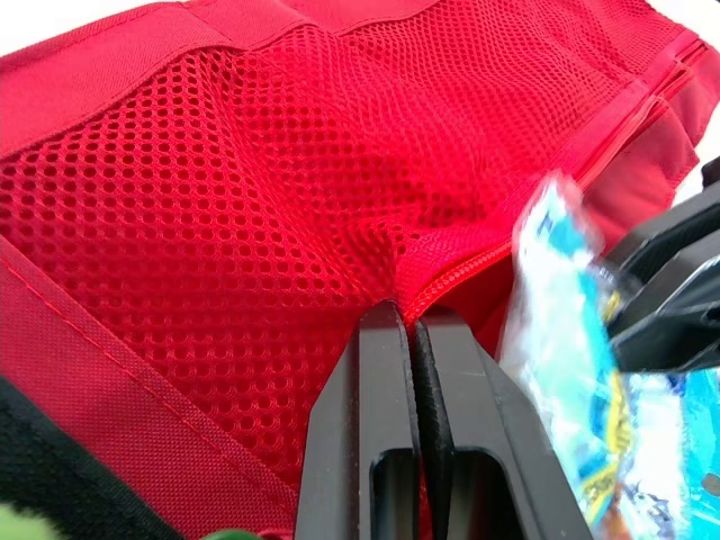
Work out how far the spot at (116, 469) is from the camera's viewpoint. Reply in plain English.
7.9 cm from the camera.
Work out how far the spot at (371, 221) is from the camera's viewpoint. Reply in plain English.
11.7 cm from the camera.
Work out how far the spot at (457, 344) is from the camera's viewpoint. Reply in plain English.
7.2 cm from the camera.
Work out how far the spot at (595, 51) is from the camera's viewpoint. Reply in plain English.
19.2 cm from the camera.
